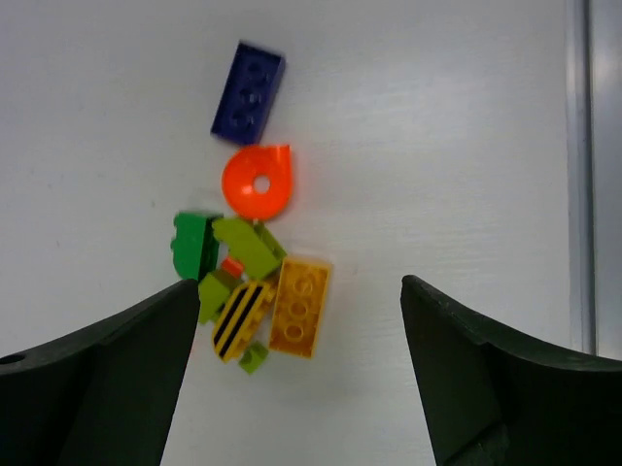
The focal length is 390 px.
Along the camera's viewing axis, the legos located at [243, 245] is 24.4 cm out.
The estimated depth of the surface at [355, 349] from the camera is 27.3 cm.
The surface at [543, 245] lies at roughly 24.7 cm from the camera.
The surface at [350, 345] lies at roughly 27.3 cm from the camera.
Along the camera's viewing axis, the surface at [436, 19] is 23.9 cm out.
